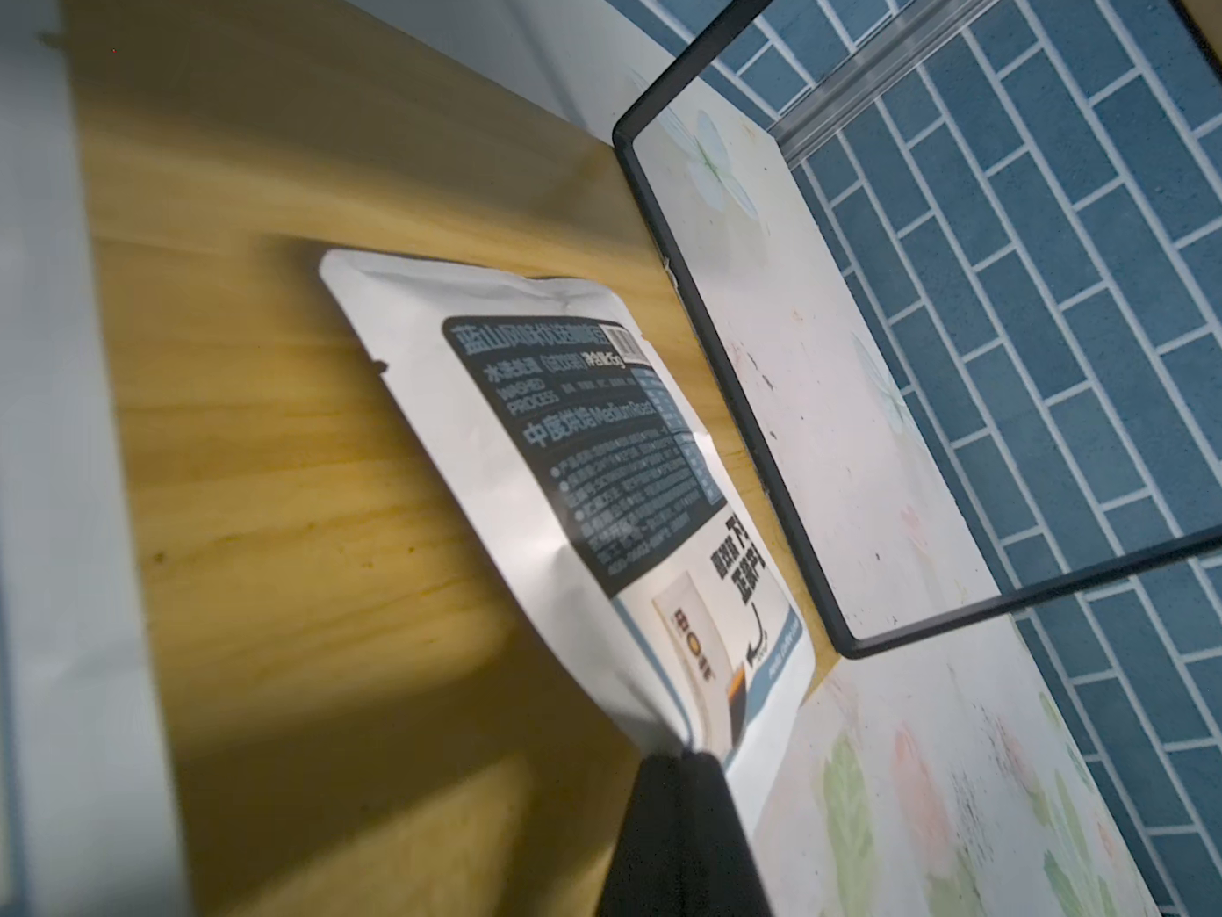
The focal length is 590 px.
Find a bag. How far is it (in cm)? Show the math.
Location: (547, 409)
Opposite edges: (457, 263), (772, 777)
Span in the image = √((772 - 457)² + (777 - 263)²) = 603 px
Physical span ≈ 11.1 cm
Distance = focal length × physical span / span in the image = 590 × 11.1 / 603 = 10.9 cm
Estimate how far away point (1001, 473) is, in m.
0.527
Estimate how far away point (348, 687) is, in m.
0.081
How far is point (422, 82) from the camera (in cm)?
16.4
